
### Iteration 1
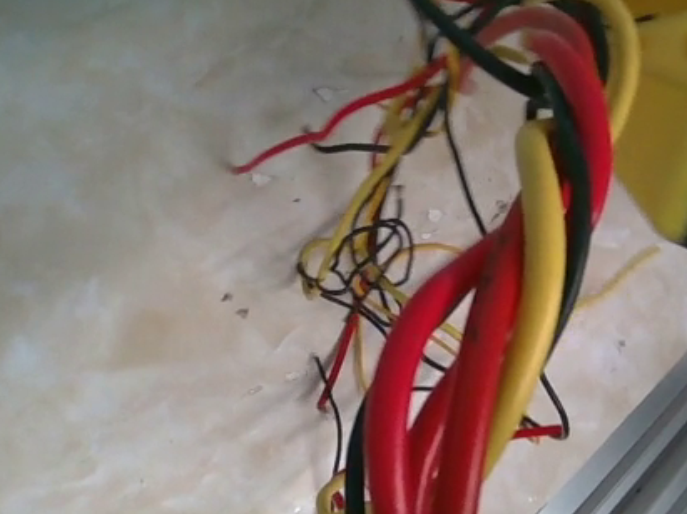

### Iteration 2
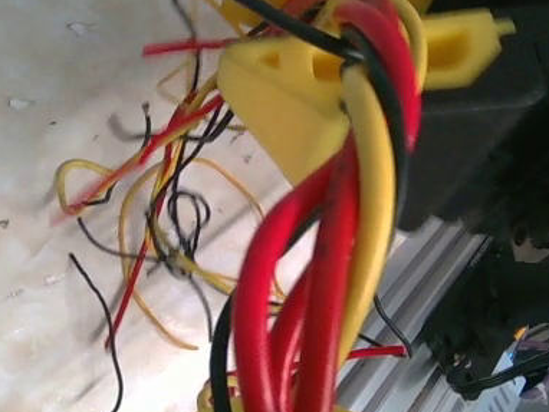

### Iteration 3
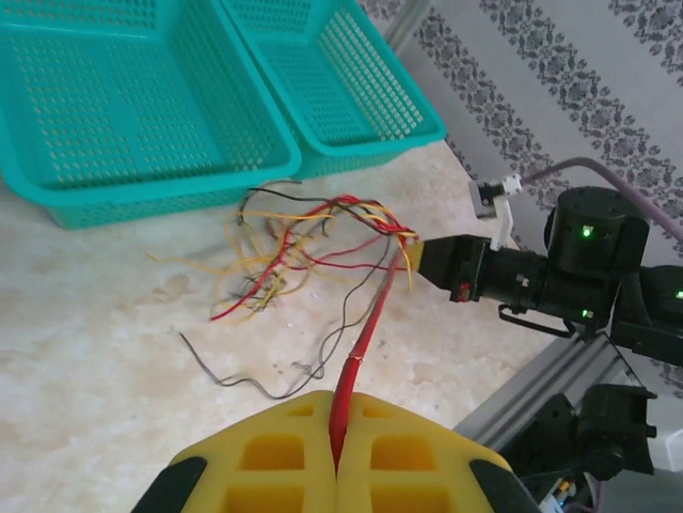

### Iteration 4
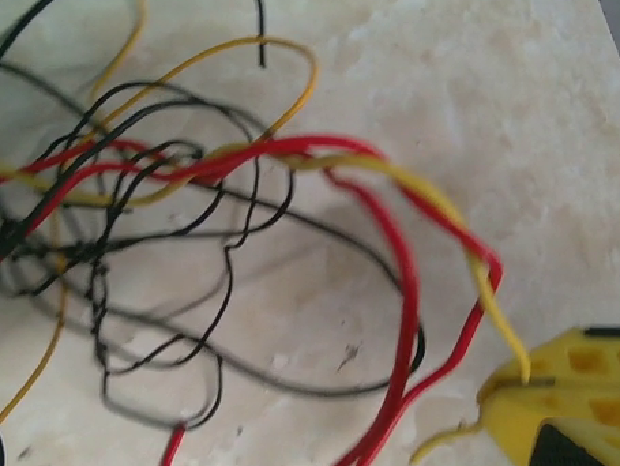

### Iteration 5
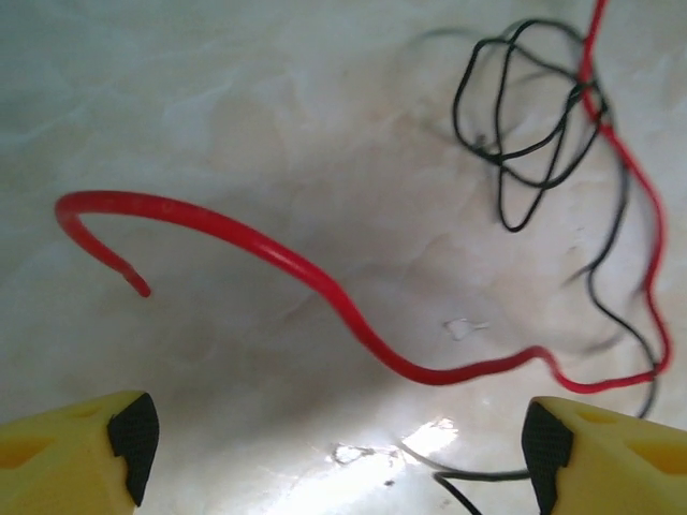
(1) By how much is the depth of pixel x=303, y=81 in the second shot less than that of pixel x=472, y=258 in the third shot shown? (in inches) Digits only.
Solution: 11.2
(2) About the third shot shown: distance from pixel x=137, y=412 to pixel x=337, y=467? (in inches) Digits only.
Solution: 14.0
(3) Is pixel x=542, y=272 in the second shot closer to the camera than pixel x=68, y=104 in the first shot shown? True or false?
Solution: false
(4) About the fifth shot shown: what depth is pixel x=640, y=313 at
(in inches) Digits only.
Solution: 6.1
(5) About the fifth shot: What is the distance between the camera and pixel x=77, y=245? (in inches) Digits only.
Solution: 4.3
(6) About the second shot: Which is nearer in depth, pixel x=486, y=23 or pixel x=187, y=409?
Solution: pixel x=486, y=23
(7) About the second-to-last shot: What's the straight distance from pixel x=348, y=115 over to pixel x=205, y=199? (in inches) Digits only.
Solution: 3.9
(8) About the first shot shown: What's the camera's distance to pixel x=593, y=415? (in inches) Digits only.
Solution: 12.5
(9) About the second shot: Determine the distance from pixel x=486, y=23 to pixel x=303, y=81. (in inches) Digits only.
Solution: 1.6
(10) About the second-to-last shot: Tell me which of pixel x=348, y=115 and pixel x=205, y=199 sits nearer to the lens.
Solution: pixel x=205, y=199
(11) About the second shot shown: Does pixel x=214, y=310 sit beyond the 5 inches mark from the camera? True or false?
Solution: true
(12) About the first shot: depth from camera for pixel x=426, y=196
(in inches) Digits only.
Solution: 12.0
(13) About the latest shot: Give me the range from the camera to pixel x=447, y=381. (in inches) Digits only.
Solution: 5.3
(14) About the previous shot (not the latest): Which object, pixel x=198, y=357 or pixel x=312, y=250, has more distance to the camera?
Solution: pixel x=312, y=250
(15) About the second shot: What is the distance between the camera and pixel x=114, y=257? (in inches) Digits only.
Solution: 10.6
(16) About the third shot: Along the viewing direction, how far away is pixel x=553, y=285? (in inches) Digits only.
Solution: 15.1
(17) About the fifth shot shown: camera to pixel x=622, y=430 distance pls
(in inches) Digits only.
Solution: 2.9
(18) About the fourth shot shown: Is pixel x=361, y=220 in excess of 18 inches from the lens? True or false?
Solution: false
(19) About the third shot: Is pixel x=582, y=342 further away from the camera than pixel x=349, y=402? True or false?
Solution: true
